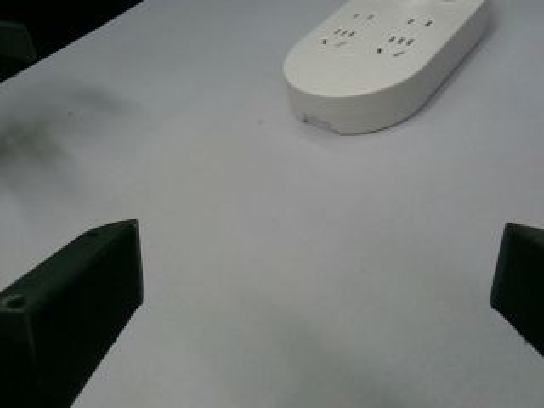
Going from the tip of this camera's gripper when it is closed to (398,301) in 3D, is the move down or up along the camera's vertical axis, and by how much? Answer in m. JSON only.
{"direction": "down", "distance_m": 0.037}

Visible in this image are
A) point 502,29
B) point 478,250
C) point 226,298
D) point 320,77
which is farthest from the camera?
point 502,29

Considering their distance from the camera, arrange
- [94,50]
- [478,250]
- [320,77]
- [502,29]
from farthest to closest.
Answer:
[94,50] → [502,29] → [320,77] → [478,250]

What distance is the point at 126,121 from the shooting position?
0.329 m

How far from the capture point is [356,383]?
0.479ft

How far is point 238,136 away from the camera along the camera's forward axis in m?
0.269

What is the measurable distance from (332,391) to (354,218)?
86mm

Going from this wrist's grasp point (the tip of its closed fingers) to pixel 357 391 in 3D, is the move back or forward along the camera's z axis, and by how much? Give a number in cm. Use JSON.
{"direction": "forward", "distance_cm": 3.2}

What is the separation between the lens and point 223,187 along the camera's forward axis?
0.788ft

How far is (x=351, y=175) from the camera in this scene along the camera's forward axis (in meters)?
0.216

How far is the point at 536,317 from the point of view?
0.079m

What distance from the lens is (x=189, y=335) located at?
0.180m

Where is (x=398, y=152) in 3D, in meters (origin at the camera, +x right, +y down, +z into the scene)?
(0.075, -0.031, 0.217)

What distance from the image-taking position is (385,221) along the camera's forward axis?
0.621ft

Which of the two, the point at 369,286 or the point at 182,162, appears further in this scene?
the point at 182,162

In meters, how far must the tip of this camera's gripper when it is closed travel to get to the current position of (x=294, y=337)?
0.075

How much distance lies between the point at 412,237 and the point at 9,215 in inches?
11.54

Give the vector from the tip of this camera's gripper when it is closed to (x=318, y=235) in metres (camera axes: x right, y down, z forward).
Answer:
(0.014, 0.010, 0.084)

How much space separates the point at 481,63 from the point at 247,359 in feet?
0.789

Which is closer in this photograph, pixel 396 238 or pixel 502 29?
pixel 396 238

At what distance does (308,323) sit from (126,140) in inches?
8.88

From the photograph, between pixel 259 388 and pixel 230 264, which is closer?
pixel 259 388

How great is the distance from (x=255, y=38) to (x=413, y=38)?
17.7 cm

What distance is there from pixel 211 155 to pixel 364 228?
12.7 cm

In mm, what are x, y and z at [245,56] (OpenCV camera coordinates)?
(-24, -137, 344)

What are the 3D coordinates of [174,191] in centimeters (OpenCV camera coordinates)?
(-6.6, -0.9, 25.1)

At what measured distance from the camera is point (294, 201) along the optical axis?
0.216 meters
